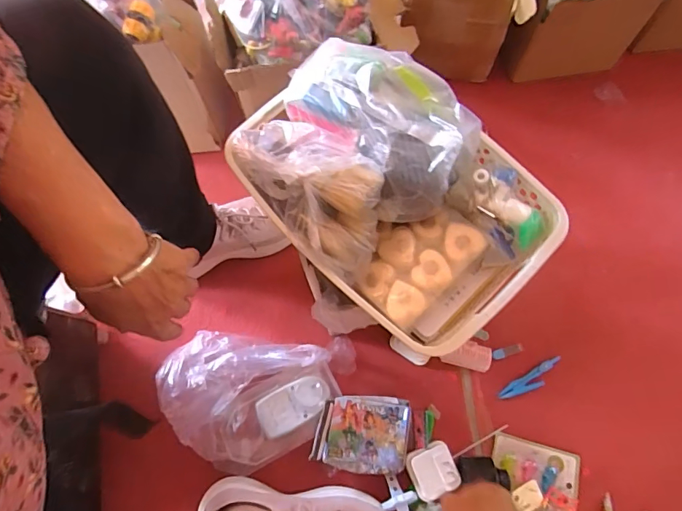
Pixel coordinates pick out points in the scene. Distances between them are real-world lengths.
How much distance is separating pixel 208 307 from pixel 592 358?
0.613m

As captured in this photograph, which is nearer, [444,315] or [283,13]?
[444,315]

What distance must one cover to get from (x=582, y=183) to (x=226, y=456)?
2.419 ft

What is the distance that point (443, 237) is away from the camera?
406 millimetres

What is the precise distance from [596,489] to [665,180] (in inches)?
21.60

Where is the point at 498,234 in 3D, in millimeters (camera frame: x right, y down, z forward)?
(143, -20, 389)

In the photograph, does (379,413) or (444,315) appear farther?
(379,413)

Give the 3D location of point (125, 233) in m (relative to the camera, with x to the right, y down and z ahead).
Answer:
(-0.136, -0.014, 0.270)

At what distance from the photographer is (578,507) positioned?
575 mm

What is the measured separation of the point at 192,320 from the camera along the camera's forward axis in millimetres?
679

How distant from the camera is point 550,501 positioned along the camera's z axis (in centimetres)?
57.0

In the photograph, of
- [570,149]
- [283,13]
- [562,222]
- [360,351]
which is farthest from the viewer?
[570,149]

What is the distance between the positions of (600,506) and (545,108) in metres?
0.652

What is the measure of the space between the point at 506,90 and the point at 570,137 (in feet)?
0.485

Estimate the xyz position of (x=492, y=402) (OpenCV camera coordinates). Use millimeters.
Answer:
(225, 218, 633)

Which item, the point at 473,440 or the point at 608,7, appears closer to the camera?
the point at 473,440

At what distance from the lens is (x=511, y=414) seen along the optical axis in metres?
0.626

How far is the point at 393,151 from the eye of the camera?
1.199 ft

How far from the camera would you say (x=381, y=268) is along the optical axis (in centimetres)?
40.7

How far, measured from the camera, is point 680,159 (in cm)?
78.7

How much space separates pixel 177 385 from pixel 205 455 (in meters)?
0.109

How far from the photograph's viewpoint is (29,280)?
419 mm

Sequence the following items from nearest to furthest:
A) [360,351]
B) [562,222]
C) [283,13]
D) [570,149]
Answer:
1. [562,222]
2. [283,13]
3. [360,351]
4. [570,149]
